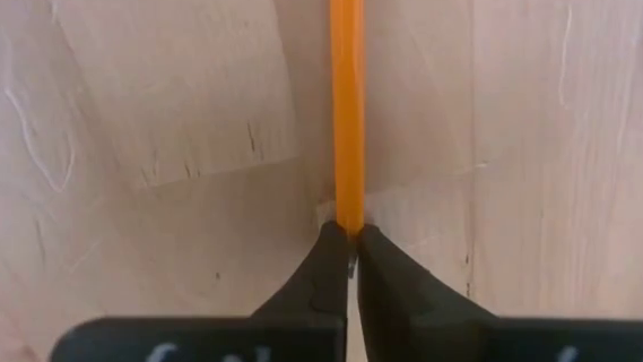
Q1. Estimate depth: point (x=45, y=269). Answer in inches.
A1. 3.4 in.

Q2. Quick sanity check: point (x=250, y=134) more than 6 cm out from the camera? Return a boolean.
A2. True

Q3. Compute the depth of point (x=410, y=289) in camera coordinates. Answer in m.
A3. 0.067 m.

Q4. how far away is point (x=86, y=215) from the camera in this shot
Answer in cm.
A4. 8.3 cm.

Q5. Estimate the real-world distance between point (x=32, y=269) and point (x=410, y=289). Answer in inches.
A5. 3.5 in.

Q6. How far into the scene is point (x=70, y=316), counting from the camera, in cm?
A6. 9.3 cm.

